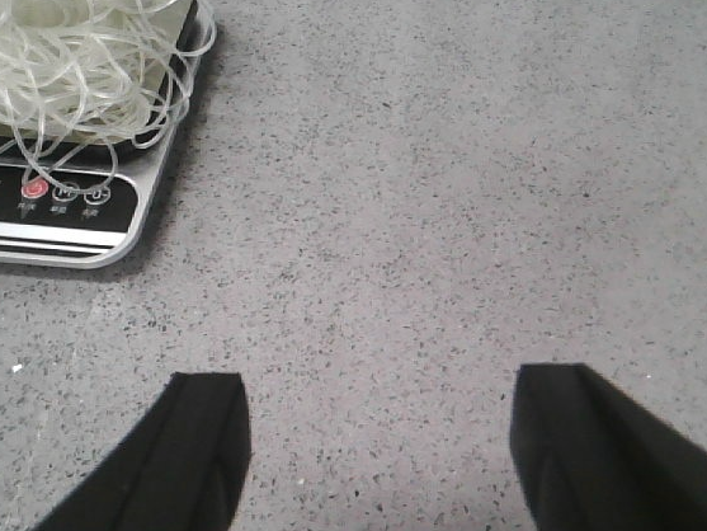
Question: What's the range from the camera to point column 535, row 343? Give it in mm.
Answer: 287 millimeters

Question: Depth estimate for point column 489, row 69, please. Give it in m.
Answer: 0.397 meters

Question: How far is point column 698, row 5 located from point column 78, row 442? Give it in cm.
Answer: 48.6 centimeters

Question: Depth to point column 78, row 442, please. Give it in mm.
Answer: 253 millimeters

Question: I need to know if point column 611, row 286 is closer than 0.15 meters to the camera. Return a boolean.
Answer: False

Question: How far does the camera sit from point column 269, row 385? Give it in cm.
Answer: 27.0 centimeters

